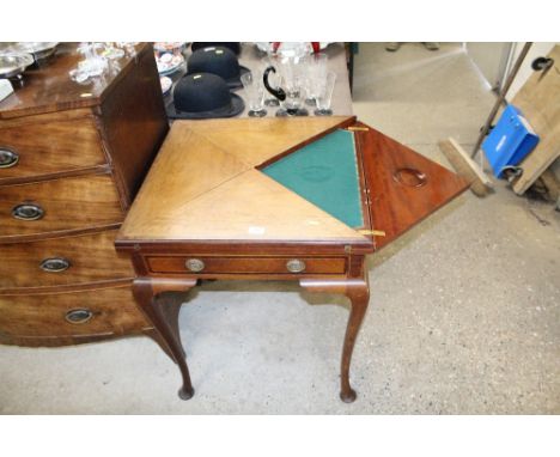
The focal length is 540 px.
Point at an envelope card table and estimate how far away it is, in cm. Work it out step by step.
Position in the image: (273, 212)
Edges: (117, 248), (457, 176)
Span in pixels = √((457 - 117)² + (248 - 176)²) = 348 px
Actual span ≈ 92.5 cm
Depth = focal length · actual span / span in pixels = 540 · 92.5 / 348 = 143.5 cm
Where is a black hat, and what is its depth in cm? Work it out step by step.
Position in the image: (204, 98)
Edges: (174, 97), (242, 99)
Span in pixels = √((242 - 174)² + (99 - 97)²) = 68 px
Actual span ≈ 23.4 cm
Depth = focal length · actual span / span in pixels = 540 · 23.4 / 68 = 185.8 cm
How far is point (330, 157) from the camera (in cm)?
156.3
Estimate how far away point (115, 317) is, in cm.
171.5
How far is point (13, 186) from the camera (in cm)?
139.5
